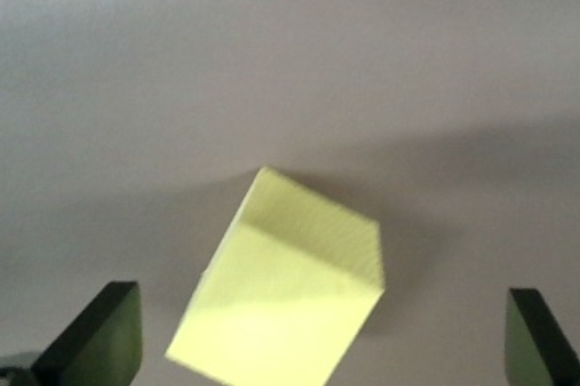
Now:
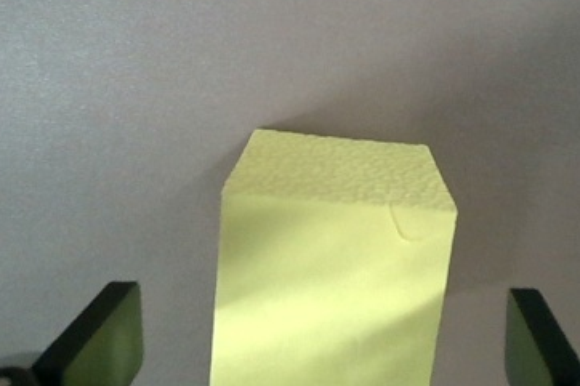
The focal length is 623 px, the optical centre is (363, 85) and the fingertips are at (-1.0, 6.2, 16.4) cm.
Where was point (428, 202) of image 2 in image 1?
[366, 277]
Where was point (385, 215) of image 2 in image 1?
[335, 275]
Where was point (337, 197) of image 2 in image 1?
[308, 252]
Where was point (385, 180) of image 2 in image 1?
[342, 248]
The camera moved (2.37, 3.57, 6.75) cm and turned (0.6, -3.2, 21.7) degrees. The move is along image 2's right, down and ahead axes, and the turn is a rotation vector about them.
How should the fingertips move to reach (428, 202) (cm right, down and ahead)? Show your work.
In image 1: (366, 277)
Lens distortion: small
With the camera's turn undone = (366, 277) rotated by (-0.6, 3.2, -21.7) degrees = (473, 264)
Disparity in y = 264 - 202 = 62 px
Pixels from centre = 264 - 85 = 179 px
Depth = (focal length * move down - pixels from centre * move ahead) / disparity = (623 * 3.57 - 179 * 6.75) / 62 = (2224.11 - 1208.25) / 62 = 1015.86 / 62 = 16.4 cm
Right of the camera = (x - centre x) * depth / focal length = (428 - 363) * 16.4 / 623 = 1.7 cm
Down from the camera = (y - centre y) * depth / focal length = (202 - 85) * 16.4 / 623 = 3.1 cm
From the fingertips = (right, down, depth) - fingertips = (1.7, 3.1, 16.4) - (-1.0, 6.2, 16.4) = (2.7, -3.1, 0.0) cm
Between the fingers? no
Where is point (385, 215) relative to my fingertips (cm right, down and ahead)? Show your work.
In image 1: (335, 275)
Lens distortion: small
With the camera's turn undone = (335, 275) rotated by (-0.6, 3.2, -21.7) degrees = (443, 273)
Disparity in x = 443 - 385 = 58 px
Pixels from centre = 443 - 363 = 80 px
Depth = (focal length * move right - pixels from centre * move ahead) / disparity = (623 * 2.37 - 80 * 6.75) / 58 = (1476.51 - 540) / 58 = 936.51 / 58 = 16.1 cm
Right of the camera = (x - centre x) * depth / focal length = (385 - 363) * 16.1 / 623 = 0.6 cm
Down from the camera = (y - centre y) * depth / focal length = (215 - 85) * 16.1 / 623 = 3.4 cm
From the fingertips = (right, down, depth) - fingertips = (0.6, 3.4, 16.1) - (-1.0, 6.2, 16.4) = (1.6, -2.8, -0.3) cm
Between the fingers? no
